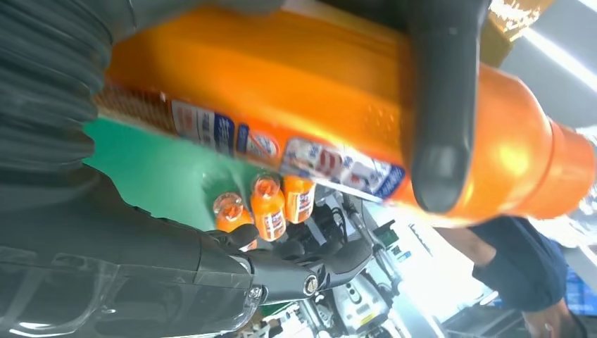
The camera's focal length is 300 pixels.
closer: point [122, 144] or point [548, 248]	Point [122, 144]
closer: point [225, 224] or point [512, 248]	Point [225, 224]
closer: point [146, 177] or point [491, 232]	Point [146, 177]
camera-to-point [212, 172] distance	54.0 cm
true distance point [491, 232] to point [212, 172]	101.9 cm
